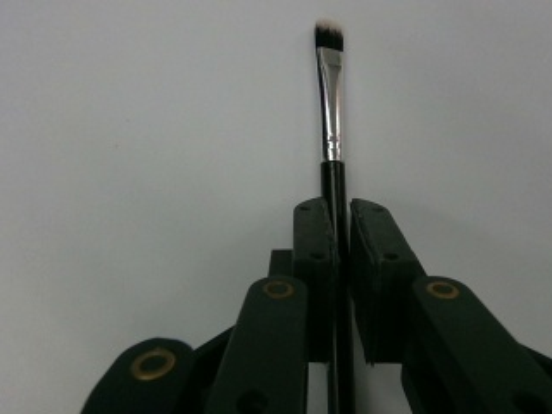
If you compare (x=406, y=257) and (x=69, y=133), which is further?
(x=69, y=133)

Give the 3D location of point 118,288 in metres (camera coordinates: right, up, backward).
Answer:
(-0.048, -0.025, -0.120)

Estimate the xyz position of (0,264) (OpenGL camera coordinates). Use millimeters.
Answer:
(-87, -18, -126)

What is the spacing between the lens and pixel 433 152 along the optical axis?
0.115 m

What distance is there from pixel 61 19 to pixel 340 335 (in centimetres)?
15.0

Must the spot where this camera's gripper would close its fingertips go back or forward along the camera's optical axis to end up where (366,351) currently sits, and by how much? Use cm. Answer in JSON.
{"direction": "back", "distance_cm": 3.5}

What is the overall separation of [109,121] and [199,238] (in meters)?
0.053

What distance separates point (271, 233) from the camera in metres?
0.117

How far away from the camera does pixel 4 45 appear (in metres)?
0.146

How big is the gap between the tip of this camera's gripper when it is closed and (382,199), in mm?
18

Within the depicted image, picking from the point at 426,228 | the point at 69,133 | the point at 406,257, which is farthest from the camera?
the point at 69,133

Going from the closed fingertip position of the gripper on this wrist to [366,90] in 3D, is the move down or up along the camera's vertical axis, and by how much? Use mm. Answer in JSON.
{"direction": "up", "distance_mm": 45}

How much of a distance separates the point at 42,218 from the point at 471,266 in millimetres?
136

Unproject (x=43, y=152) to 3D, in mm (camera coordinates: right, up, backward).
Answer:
(-79, 19, -134)

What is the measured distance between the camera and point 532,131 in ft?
0.369

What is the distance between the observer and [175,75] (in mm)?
134

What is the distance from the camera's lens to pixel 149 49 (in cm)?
13.8

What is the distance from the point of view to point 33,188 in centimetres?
13.1

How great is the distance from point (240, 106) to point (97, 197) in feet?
0.183

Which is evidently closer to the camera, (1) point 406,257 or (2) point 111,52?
(1) point 406,257

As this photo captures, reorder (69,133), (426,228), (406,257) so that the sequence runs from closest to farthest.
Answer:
1. (406,257)
2. (426,228)
3. (69,133)

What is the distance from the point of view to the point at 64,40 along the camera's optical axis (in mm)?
144

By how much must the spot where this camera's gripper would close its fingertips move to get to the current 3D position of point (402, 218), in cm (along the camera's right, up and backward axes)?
(2.1, 0.3, -0.1)

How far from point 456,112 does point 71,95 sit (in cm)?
13.2

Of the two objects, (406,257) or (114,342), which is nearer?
(406,257)

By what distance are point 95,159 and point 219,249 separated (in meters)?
0.053

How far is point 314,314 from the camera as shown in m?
0.073
